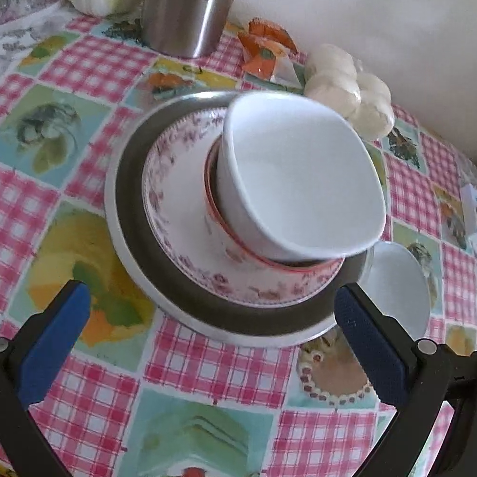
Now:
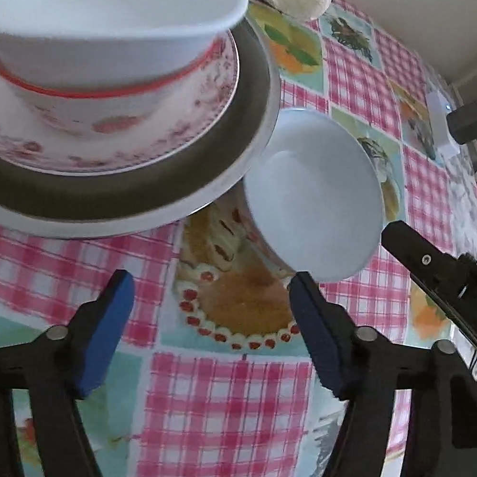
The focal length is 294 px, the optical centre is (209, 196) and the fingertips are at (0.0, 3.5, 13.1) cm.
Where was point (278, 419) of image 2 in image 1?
[354, 452]
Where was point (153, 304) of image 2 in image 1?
[283, 379]
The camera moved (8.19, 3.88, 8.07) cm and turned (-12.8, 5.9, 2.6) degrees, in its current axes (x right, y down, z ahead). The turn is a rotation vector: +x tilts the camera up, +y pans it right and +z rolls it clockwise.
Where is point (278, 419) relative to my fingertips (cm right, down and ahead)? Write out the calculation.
Match in image 1: (354, 452)
Lens distortion: too large to triangulate
Estimated depth ≈ 16.6 cm
Right of the camera ≈ 5.1 cm
Down from the camera ≈ 16.4 cm
From the fingertips = (right, down, depth) - fingertips = (5.1, 16.4, 16.6) - (0.0, 3.5, 13.1) = (5.1, 12.9, 3.5) cm
If I closed now, would that point be between the fingertips? no
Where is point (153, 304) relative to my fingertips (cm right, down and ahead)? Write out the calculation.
Match in image 1: (283, 379)
Lens distortion: too large to triangulate
Estimated depth ≈ 17.1 cm
Right of the camera ≈ -3.5 cm
Down from the camera ≈ 6.7 cm
From the fingertips = (right, down, depth) - fingertips = (-3.5, 6.7, 17.1) - (0.0, 3.5, 13.1) = (-3.5, 3.2, 4.0) cm
If I closed now, would that point be between the fingertips? no
